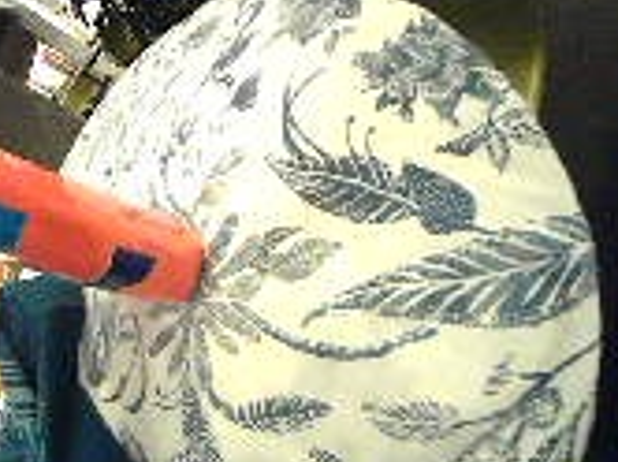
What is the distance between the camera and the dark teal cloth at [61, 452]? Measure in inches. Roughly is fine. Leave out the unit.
5
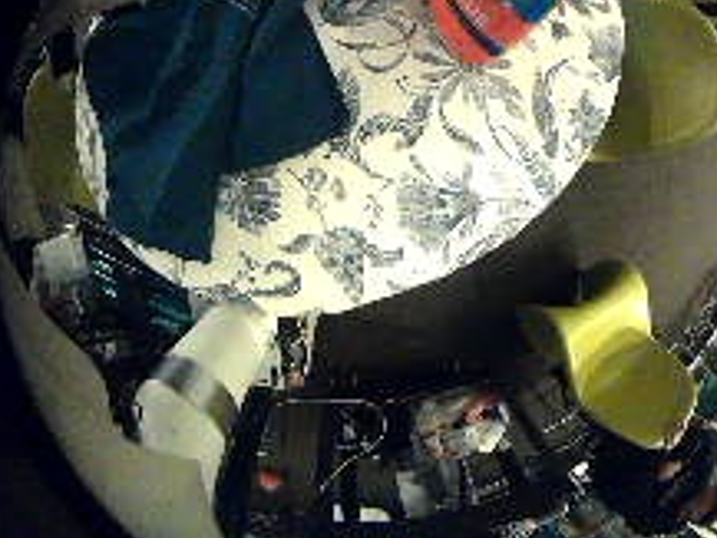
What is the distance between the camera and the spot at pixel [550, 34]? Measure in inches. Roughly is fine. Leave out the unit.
6
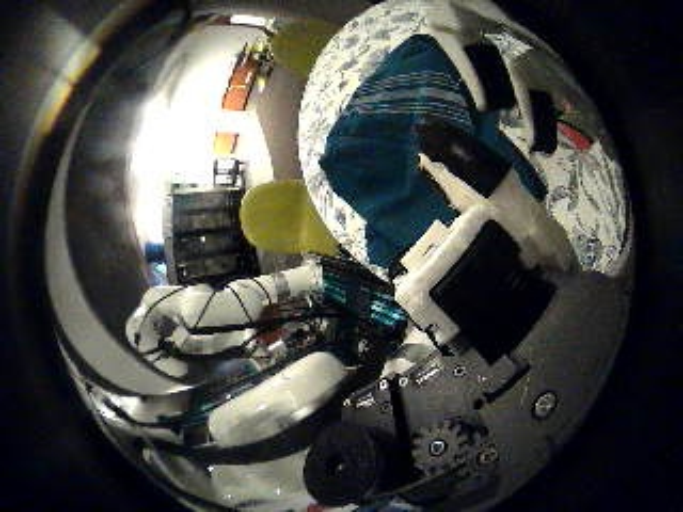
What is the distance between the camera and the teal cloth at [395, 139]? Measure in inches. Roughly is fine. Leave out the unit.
9
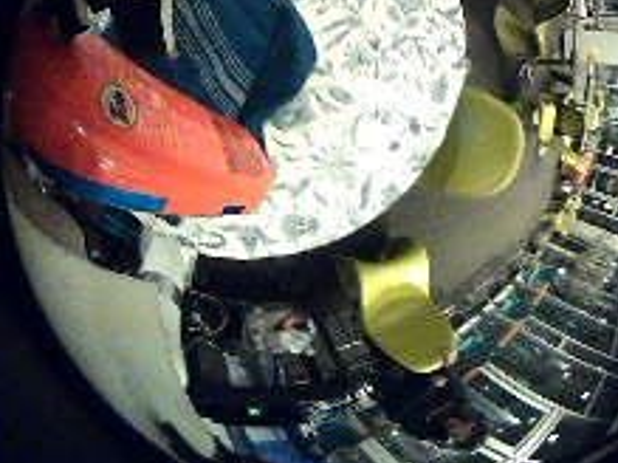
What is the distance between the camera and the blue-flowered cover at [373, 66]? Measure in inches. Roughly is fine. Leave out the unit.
12
